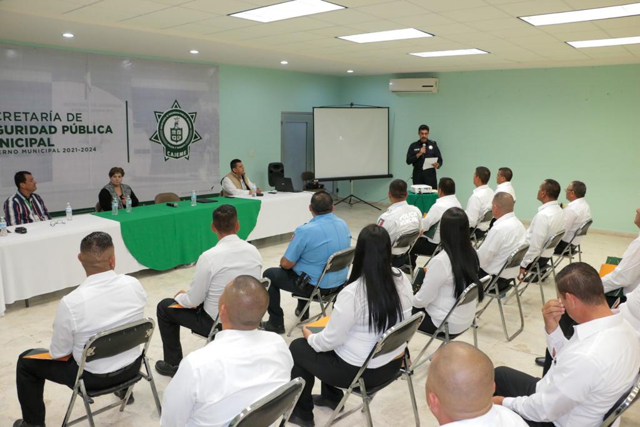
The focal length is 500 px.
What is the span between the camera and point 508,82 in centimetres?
927

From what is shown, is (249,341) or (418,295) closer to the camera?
(249,341)

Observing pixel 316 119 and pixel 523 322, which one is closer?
pixel 523 322

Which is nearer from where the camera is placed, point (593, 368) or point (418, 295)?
point (593, 368)

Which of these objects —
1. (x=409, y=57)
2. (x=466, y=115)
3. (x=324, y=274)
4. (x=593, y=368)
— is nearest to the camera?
(x=593, y=368)

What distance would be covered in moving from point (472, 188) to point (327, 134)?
3.08 m

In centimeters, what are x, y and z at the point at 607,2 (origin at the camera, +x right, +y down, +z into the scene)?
(229, -167, 400)

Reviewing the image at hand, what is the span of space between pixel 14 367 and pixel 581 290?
12.0ft

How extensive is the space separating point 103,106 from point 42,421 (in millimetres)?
5707

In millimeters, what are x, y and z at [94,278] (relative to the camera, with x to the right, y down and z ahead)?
(-1150, 331, 2566)

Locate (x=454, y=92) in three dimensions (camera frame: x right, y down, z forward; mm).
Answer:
(2660, -2395, 9961)

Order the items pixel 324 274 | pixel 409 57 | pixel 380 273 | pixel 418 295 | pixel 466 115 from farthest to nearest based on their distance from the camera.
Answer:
pixel 466 115 > pixel 409 57 > pixel 324 274 > pixel 418 295 > pixel 380 273

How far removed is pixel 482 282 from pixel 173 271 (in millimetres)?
3771

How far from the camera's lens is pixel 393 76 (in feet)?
35.1

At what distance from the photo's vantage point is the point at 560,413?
201 cm

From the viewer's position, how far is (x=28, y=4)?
15.0 feet

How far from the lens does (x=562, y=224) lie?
5.00 m

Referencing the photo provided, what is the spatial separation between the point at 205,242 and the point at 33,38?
334 centimetres

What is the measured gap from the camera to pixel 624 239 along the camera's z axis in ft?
26.9

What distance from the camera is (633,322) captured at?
2896 millimetres

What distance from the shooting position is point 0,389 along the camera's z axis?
10.8 ft

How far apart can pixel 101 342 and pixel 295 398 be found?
1.01 meters

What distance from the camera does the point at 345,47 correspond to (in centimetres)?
694
